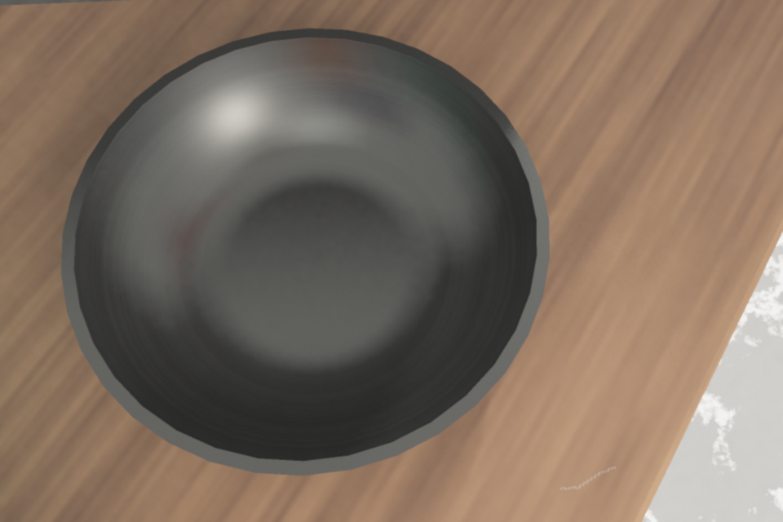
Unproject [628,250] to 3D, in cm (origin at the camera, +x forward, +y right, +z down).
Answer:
(21.7, 6.5, -0.3)

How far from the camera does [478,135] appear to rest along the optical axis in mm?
205

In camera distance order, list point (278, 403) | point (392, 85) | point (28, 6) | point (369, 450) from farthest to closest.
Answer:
point (28, 6)
point (392, 85)
point (278, 403)
point (369, 450)

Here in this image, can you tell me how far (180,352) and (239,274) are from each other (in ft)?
0.09

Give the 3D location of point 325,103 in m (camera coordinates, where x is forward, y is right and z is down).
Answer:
(0.219, -0.018, -0.043)

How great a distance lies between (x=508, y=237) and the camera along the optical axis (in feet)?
0.65

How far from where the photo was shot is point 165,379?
7.33 inches

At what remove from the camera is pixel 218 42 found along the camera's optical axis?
0.801ft

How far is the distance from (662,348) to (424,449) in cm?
6.7

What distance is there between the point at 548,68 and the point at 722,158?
0.06 metres

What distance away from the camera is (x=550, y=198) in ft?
0.73

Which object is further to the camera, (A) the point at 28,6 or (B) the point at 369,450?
(A) the point at 28,6

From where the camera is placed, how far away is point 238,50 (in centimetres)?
20.8

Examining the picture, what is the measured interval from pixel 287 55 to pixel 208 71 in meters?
0.02

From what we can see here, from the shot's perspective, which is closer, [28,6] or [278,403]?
[278,403]

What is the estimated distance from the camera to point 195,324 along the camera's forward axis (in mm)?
203

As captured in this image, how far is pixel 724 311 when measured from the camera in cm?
21.0

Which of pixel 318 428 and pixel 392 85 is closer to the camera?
pixel 318 428

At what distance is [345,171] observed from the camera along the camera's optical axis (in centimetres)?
22.2

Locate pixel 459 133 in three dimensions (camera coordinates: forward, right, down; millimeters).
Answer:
(209, 18, -34)

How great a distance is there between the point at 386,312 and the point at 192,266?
2.09 inches

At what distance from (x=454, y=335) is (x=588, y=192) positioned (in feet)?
0.20

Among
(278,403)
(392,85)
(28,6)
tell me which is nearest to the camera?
(278,403)
